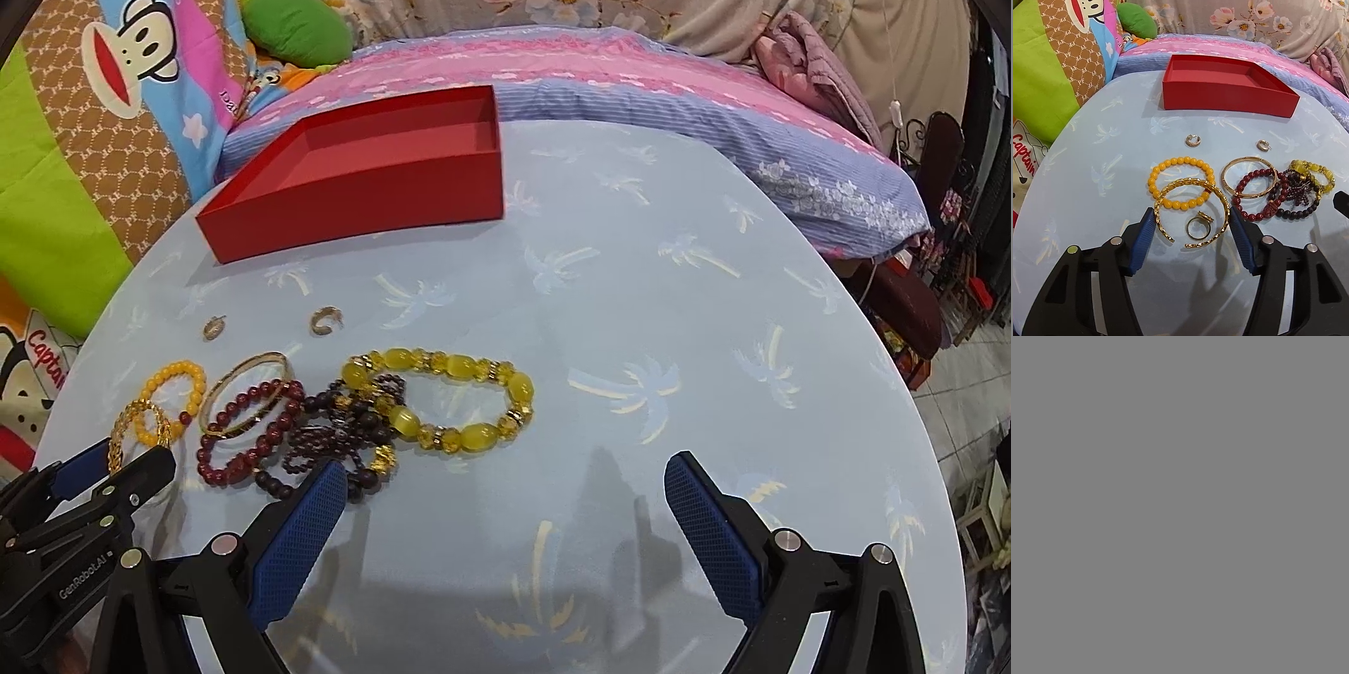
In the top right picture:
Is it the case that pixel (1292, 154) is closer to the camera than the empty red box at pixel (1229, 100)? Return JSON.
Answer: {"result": true}
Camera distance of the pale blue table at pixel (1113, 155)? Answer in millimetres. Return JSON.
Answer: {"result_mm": 180}
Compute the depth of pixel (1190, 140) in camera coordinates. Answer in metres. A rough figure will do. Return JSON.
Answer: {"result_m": 0.19}
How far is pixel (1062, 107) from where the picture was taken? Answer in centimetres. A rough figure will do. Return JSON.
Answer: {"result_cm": 23}
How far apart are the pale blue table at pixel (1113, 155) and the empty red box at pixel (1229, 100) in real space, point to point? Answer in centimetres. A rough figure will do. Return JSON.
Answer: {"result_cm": 19}
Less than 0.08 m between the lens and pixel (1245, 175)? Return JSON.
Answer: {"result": false}
